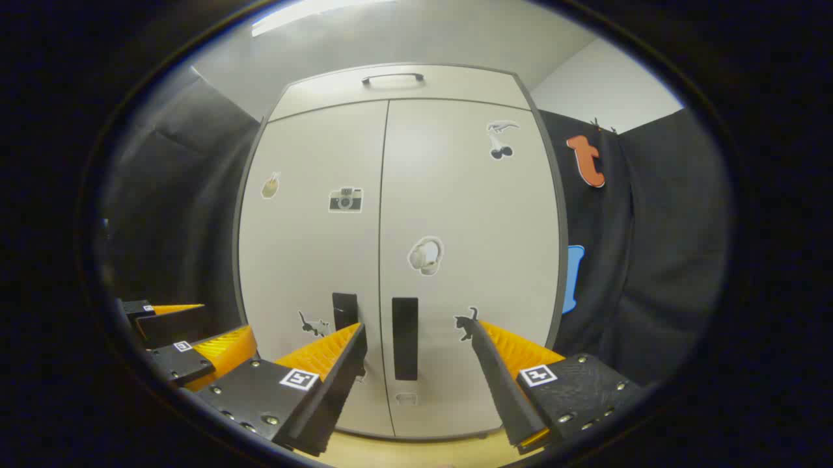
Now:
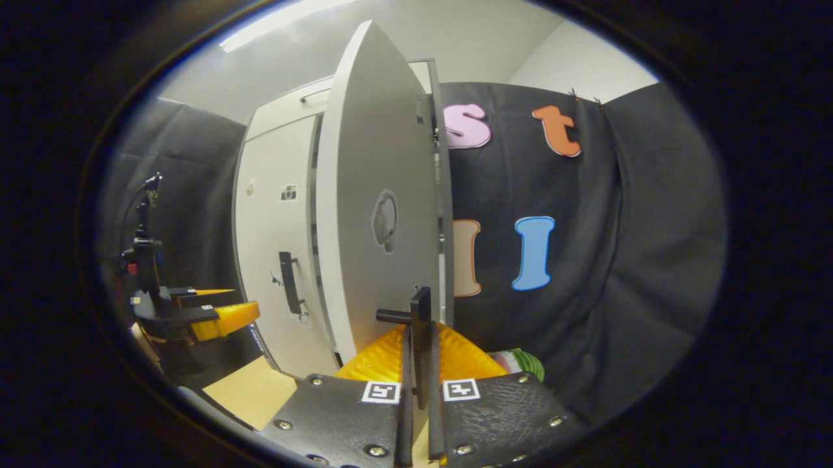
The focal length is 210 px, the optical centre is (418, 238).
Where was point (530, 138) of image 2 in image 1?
[565, 168]
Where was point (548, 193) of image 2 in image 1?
[579, 222]
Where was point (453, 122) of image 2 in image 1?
hidden
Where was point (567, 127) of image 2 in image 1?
[594, 158]
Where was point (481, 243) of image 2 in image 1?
hidden
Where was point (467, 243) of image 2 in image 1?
hidden
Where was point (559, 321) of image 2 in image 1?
[577, 343]
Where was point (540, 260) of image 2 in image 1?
[571, 286]
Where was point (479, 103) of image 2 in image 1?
hidden
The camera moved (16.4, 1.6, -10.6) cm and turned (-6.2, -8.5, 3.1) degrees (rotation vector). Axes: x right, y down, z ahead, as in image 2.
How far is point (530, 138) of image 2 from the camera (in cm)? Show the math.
Same point in image 1: (565, 168)
Lens distortion: too large to triangulate
Estimated depth ≈ 49.8 cm
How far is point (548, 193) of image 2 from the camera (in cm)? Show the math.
Same point in image 1: (579, 222)
Lens distortion: too large to triangulate
Estimated depth ≈ 50.0 cm
